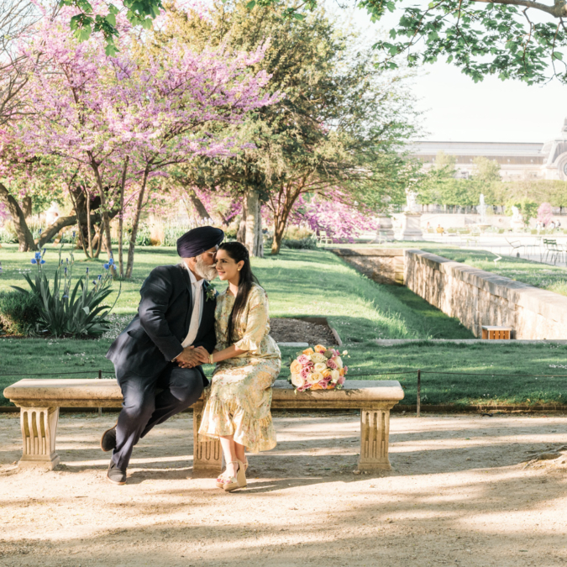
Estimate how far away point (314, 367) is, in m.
5.32
